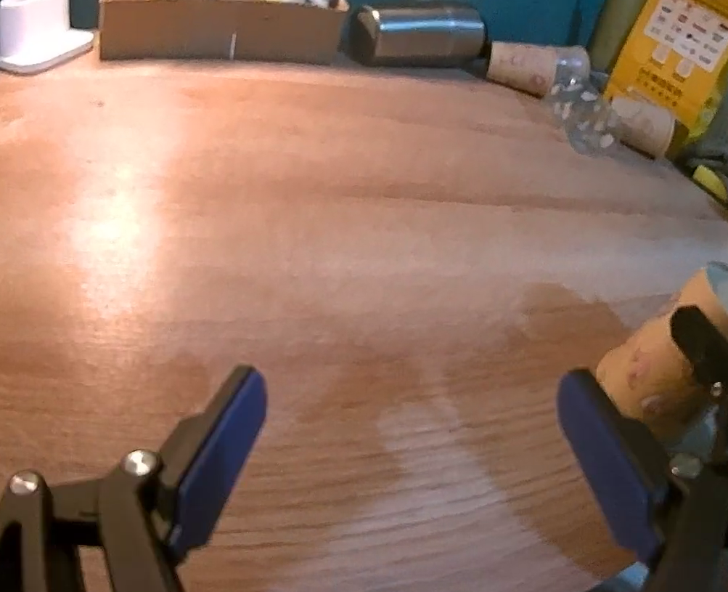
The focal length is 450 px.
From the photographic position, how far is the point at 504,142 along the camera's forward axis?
38.1 cm

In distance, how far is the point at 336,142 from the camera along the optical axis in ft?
1.03

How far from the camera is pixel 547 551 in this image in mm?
146

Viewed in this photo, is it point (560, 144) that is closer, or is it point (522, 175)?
point (522, 175)

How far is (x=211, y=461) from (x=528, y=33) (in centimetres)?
67.0

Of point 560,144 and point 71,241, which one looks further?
point 560,144

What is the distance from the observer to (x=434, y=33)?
17.23 inches

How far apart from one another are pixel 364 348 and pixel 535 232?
163 millimetres

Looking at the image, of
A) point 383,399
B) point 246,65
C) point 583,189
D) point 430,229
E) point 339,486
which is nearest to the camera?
point 339,486

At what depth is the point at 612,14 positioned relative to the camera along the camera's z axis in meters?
0.53

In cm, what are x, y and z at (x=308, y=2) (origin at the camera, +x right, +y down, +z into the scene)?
(-6.5, -30.4, 39.2)

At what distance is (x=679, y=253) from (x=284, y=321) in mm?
337

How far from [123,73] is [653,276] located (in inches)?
19.29

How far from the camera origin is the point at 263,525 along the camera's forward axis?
5.43 inches

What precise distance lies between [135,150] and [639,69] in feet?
2.00

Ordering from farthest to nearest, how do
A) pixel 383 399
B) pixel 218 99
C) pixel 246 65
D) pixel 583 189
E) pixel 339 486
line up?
pixel 246 65, pixel 583 189, pixel 218 99, pixel 383 399, pixel 339 486

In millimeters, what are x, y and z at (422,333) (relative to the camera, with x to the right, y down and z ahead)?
(28, 18, 211)

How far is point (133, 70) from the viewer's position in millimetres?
339

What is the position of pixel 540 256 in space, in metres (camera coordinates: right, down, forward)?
(0.114, -0.025, 0.273)

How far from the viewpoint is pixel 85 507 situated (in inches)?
2.61

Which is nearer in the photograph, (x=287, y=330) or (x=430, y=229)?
(x=287, y=330)

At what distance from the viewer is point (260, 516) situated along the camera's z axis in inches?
5.52
